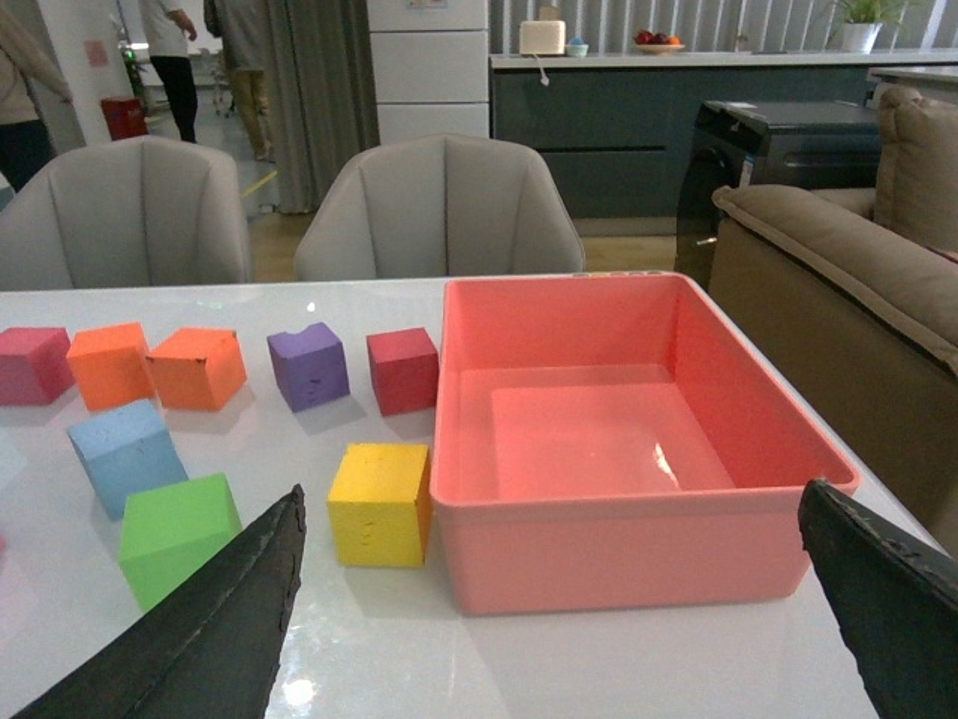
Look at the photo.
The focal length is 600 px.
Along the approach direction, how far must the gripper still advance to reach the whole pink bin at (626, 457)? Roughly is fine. 13 inches ahead.
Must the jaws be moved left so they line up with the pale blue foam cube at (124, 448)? yes
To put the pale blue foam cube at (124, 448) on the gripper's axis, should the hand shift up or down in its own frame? In the tool frame, the vertical direction toward the pale blue foam cube at (124, 448) is down.
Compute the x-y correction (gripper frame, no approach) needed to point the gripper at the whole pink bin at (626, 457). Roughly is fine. To center the whole pink bin at (626, 457) on the tool axis, the gripper moves 5 inches to the right and 10 inches down.
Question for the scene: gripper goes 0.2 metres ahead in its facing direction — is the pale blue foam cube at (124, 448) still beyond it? yes
